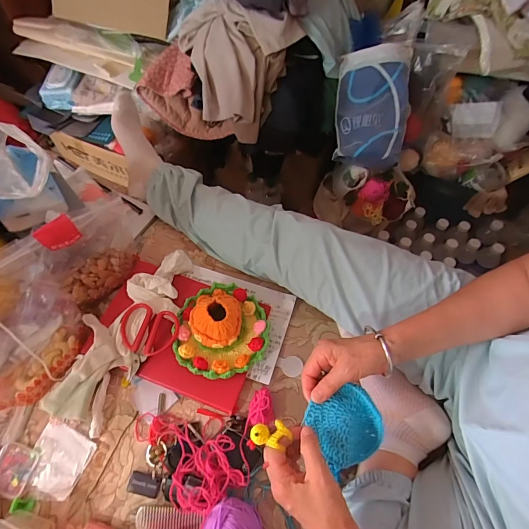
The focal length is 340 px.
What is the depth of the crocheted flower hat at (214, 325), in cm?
52.0
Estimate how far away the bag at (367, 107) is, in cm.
84.2
